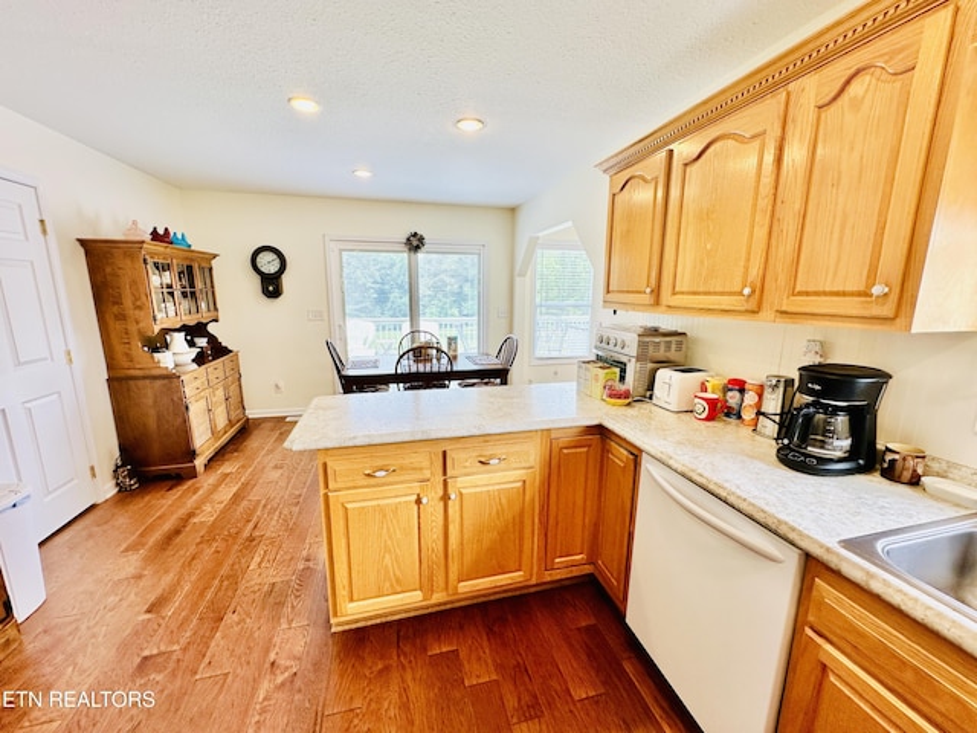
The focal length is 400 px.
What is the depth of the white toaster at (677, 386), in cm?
187.0
